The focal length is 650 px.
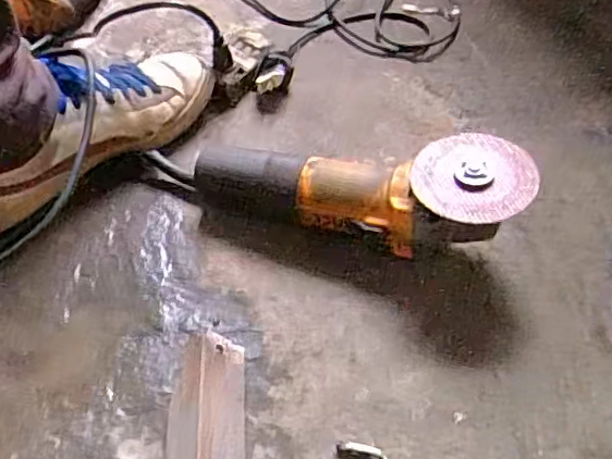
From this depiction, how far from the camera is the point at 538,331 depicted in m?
0.52

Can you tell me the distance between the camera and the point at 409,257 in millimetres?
560

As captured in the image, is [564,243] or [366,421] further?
[564,243]

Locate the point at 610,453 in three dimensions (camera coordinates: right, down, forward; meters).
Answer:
(0.212, 0.156, 0.450)

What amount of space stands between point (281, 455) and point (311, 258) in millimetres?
174

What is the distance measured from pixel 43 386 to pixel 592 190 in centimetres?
50.3

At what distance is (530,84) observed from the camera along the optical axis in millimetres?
703

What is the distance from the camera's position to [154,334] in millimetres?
529

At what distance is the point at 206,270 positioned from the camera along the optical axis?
0.56 meters

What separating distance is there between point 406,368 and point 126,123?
346 millimetres

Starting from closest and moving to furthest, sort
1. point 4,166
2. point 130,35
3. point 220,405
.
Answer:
point 220,405 → point 4,166 → point 130,35

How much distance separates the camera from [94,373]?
0.51 m

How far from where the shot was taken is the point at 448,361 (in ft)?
1.64

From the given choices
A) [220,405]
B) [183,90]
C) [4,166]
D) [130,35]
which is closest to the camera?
[220,405]

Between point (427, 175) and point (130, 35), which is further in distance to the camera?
point (130, 35)

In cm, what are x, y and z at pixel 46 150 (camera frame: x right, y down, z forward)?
(-22.4, -6.8, 55.7)

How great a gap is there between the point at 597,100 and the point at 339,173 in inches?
12.59

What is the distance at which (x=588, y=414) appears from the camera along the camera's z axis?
46.8 cm

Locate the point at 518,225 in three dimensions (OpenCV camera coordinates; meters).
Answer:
(0.189, -0.003, 0.573)

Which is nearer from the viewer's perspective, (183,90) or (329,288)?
(329,288)

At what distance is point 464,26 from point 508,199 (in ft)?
1.23

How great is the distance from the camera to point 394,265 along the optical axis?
55.7 cm

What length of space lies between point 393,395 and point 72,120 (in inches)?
14.29
